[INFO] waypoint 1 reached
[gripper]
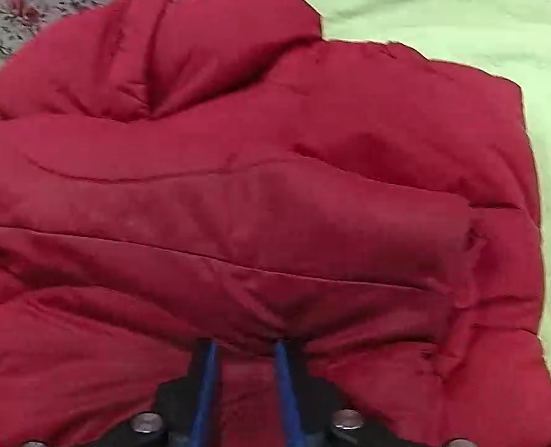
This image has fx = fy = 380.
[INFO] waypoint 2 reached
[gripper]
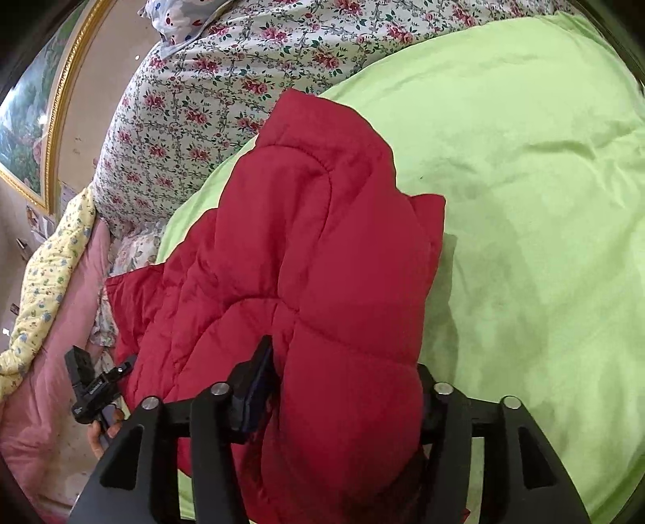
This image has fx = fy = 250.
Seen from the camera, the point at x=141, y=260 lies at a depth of 614 mm.
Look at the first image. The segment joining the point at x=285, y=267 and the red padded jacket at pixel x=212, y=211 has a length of 27 mm.
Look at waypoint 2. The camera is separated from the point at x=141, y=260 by 613 mm.
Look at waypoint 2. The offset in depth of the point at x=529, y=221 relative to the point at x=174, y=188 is -435 mm.
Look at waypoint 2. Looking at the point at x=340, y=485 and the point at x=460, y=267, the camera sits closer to the point at x=340, y=485.
